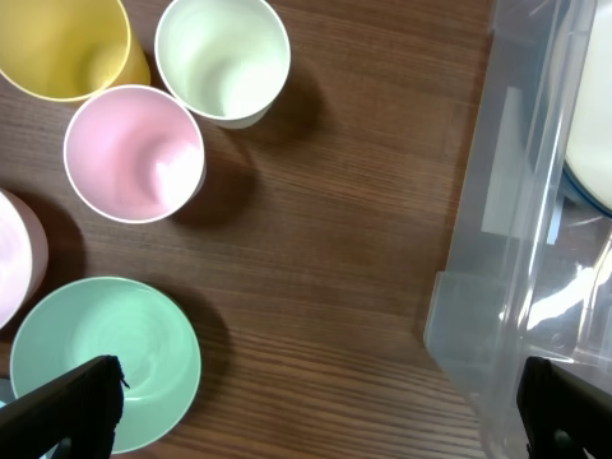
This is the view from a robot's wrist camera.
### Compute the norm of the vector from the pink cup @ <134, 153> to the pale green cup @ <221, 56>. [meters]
approximately 0.096 m

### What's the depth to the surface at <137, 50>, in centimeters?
approximately 25.3 cm

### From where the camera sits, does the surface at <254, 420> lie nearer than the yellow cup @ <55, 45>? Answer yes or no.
no

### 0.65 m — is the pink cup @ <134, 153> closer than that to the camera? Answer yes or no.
yes

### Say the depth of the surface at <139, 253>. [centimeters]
approximately 31.9 cm

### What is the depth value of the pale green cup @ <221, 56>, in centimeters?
approximately 30.9 cm

